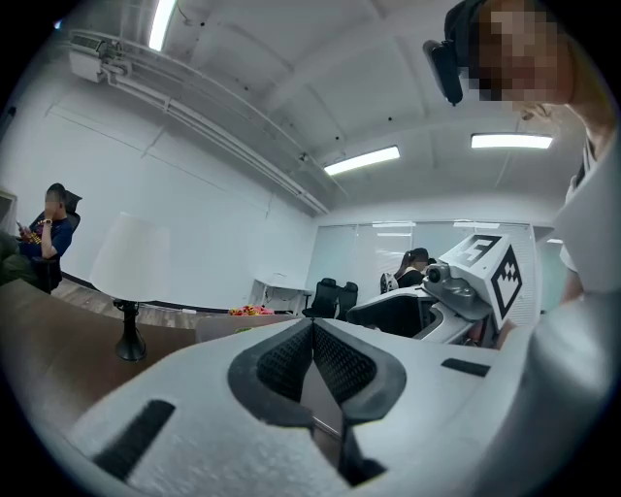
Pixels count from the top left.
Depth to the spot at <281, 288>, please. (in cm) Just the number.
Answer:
289.5
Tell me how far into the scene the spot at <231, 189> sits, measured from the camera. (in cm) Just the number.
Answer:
235.7
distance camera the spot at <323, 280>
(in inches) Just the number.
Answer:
113.8
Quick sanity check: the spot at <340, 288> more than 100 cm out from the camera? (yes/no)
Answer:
yes
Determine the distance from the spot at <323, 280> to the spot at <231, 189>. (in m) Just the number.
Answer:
2.460
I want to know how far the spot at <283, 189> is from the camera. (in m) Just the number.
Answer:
3.231
